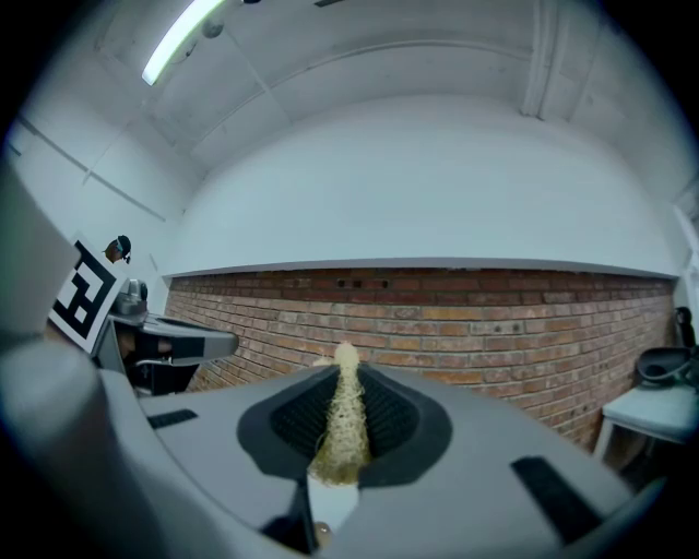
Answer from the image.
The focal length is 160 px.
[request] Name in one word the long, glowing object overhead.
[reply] Light
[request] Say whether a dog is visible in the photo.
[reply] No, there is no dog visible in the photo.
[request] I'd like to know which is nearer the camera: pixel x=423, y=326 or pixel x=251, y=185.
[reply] pixel x=423, y=326
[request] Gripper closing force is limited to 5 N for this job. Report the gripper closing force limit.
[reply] 5 N
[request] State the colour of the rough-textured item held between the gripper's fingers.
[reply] The held item is yellowish.
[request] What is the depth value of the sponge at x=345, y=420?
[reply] 3.3 in
